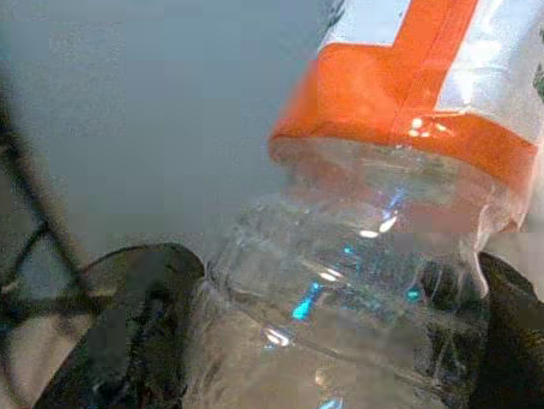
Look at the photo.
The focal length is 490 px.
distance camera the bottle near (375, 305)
6.8 cm

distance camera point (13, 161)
89.4 cm

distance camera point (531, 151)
7.4 cm

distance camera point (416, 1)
7.3 cm

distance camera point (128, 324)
6.9 cm

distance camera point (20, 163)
89.2 cm

